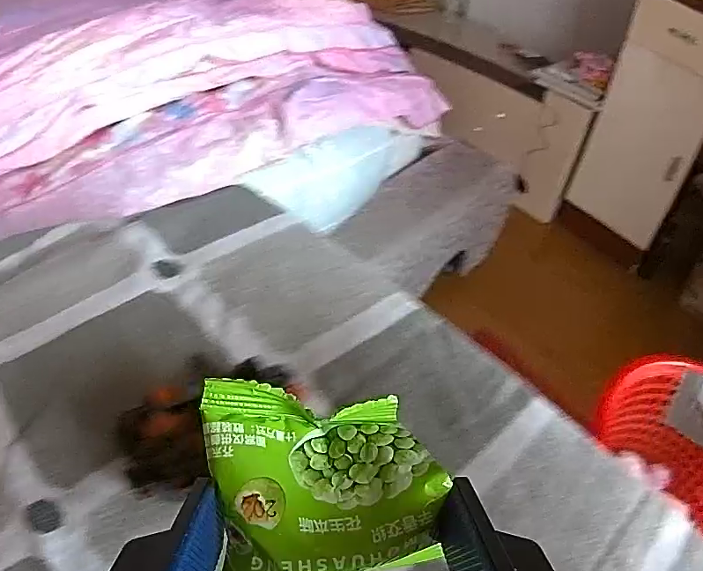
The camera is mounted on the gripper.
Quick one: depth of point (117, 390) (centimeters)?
Depth: 24 cm.
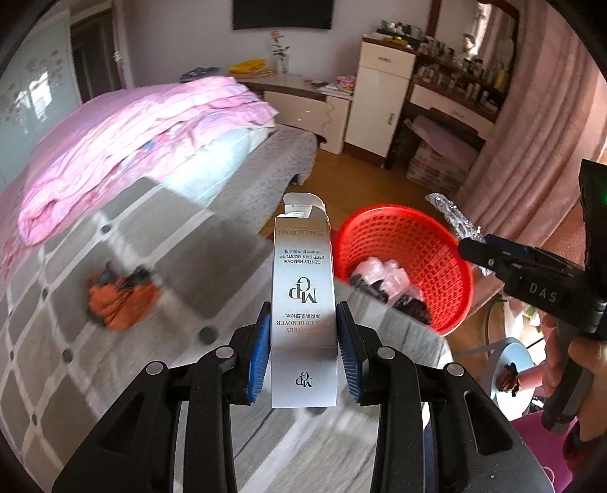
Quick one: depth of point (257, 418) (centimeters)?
Depth: 13 cm.
